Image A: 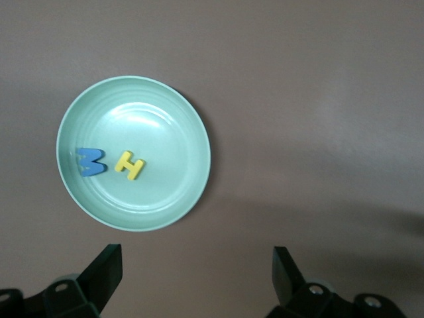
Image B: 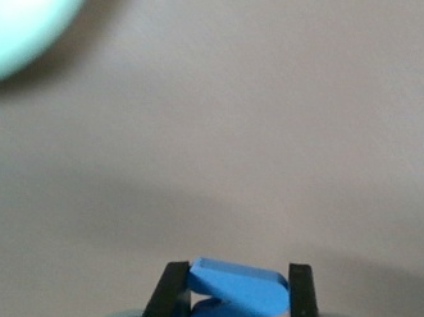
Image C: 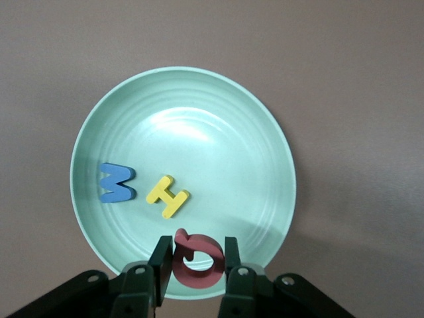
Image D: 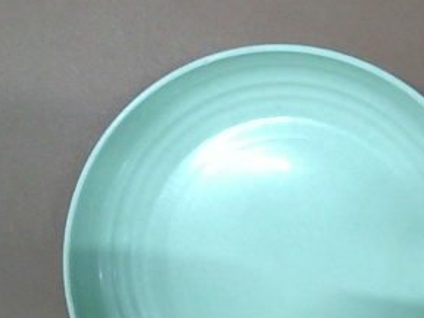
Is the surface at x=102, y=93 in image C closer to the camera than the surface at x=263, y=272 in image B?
No.

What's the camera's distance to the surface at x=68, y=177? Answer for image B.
28.6 centimeters.

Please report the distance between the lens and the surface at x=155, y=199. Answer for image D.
28.5 centimeters.

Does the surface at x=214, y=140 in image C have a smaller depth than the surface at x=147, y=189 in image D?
Yes.

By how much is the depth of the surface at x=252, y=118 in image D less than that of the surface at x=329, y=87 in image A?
5.9 centimeters.

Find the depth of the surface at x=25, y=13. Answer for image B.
26.9 centimeters.

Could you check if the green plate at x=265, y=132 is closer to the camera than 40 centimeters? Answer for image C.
Yes.

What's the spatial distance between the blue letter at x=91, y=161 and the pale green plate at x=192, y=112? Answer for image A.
15.4 centimeters.

